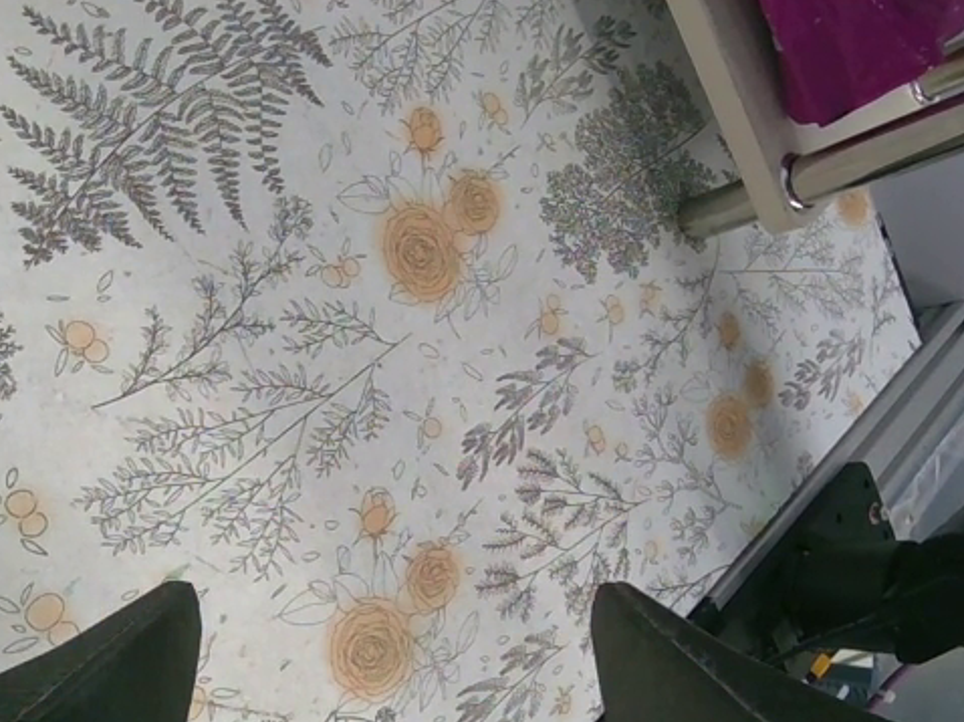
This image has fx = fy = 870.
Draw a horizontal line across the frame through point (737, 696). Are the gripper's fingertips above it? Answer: yes
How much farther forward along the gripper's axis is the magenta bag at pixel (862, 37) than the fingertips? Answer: 12.1 in
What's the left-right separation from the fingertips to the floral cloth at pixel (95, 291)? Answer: 4.3 in left
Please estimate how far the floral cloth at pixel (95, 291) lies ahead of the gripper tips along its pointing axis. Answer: 6.4 in
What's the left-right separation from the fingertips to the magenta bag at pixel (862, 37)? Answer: 7.8 in right
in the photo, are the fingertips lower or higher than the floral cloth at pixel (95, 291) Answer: lower
